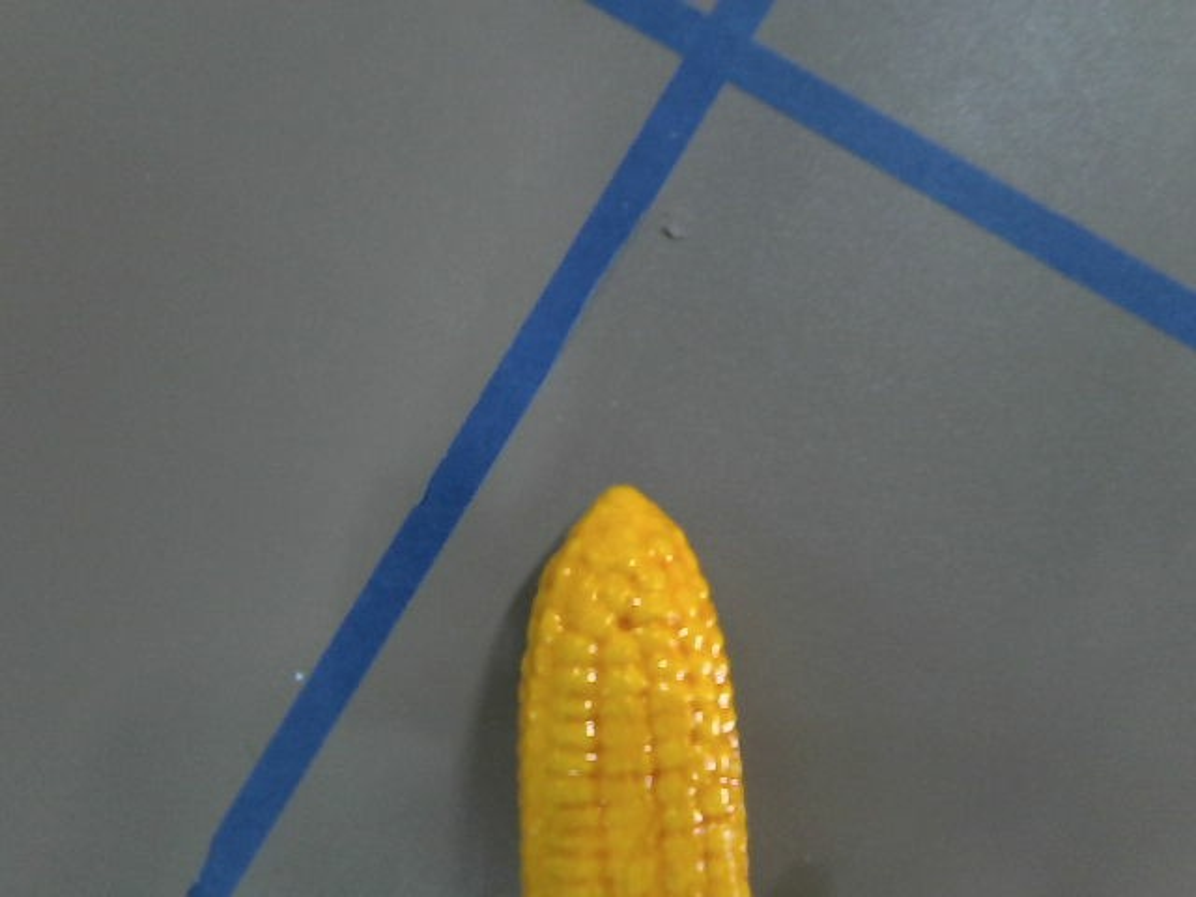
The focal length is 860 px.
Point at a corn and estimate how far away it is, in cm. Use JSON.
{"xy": [632, 811], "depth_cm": 14.3}
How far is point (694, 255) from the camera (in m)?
0.180
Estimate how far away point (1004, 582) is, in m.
0.178
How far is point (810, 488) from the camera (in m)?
0.180
